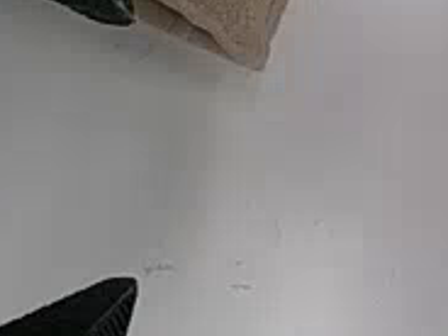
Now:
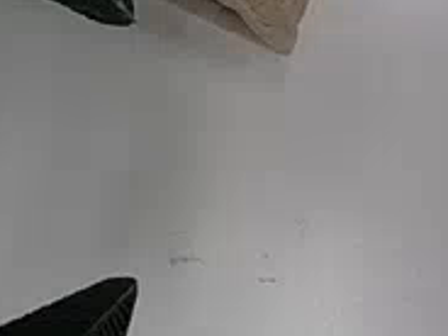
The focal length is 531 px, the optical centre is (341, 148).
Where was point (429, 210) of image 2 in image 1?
[401, 218]
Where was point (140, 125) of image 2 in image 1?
[114, 140]
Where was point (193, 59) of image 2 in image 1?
[167, 76]
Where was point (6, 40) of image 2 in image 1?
out of view
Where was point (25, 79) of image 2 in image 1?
[2, 98]
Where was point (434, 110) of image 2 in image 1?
[406, 121]
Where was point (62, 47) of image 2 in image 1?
[37, 67]
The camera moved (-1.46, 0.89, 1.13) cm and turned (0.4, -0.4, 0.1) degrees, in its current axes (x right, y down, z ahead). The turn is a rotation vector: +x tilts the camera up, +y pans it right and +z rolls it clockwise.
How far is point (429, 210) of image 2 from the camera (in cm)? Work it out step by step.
Match in image 1: (401, 218)
Lens distortion: small
Without the rotation = (401, 218) rotated by (-0.4, 0.4, -0.1) degrees = (405, 222)
Shift in x = 405 − 429 = -24 px
Pixels from centre = 405 − 341 = 64 px
Depth = (focal length × move right − pixels from centre × move ahead) / shift = (531 × (-1.46) − 64 × 1.13) / (-24) = (-775.26 − 72.32) / (-24) = -847.58 / (-24) = 35.3 cm
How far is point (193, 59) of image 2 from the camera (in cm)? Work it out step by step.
Match in image 1: (167, 76)
Lens distortion: small
Without the rotation = (167, 76) rotated by (-0.4, 0.4, -0.1) degrees = (171, 80)
Shift in x = 171 − 193 = -22 px
Pixels from centre = 171 − 341 = -170 px
Depth = (focal length × move right − pixels from centre × move ahead) / shift = (531 × (-1.46) − (-170) × 1.13) / (-22) = (-775.26 − (-192.1)) / (-22) = -583.16 / (-22) = 26.5 cm
